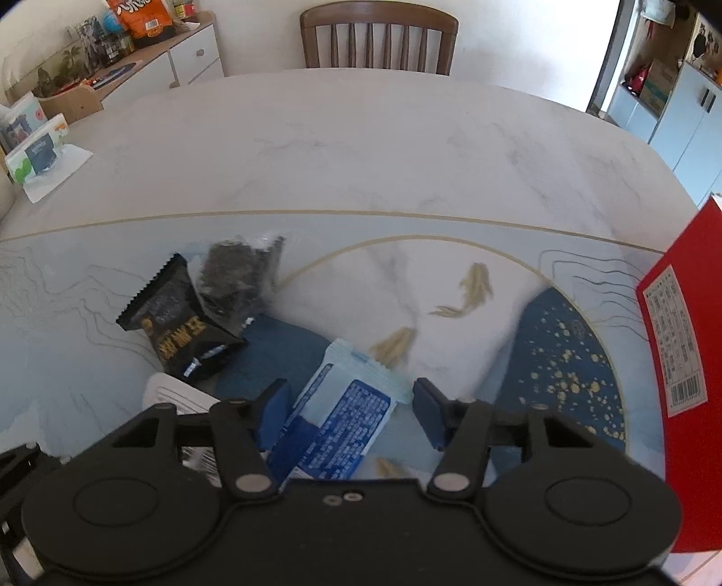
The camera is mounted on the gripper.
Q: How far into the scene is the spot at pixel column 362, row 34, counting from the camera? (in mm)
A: 766mm
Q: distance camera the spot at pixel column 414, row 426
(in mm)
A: 158mm
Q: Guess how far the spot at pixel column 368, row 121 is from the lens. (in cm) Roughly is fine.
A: 30cm
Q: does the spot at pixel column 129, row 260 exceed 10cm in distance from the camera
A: yes
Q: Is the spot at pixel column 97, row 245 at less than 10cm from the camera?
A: no
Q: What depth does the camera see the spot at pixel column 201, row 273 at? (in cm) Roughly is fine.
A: 18cm
